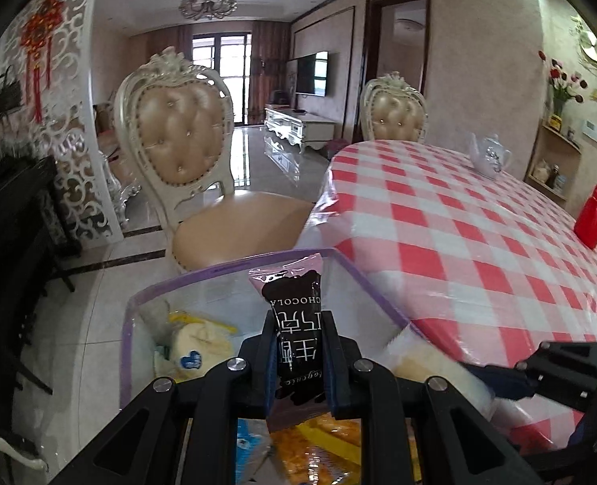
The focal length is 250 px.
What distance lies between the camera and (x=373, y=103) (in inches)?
45.67

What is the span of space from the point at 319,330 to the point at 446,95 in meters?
2.012

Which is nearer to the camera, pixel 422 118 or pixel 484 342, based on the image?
pixel 484 342

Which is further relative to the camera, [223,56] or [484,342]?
[223,56]

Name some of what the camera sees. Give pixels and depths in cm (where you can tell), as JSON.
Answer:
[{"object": "bread", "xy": [433, 368]}, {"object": "cream tufted chair", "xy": [186, 138], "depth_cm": 71.8}, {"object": "white teapot", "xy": [487, 156], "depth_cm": 62.3}, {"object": "yellow cake packet", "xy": [194, 336], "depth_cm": 21.7}, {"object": "red container", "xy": [591, 215]}]

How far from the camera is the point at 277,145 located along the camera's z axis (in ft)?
11.680

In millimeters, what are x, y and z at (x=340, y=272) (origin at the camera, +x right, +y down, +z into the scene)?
(49, 35, 280)

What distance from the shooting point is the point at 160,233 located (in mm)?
1497

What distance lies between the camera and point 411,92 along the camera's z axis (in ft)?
3.976

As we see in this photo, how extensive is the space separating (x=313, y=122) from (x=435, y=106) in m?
1.625

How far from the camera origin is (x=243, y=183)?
7.855 feet

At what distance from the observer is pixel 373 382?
67mm

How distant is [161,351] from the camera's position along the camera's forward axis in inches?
9.01

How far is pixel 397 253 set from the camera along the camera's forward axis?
0.262 meters

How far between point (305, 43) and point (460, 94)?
320.8 centimetres

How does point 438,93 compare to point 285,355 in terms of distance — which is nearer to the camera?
point 285,355

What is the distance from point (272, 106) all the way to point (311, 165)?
2077 millimetres

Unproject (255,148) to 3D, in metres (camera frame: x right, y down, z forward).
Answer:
(-0.643, -1.427, 3.492)
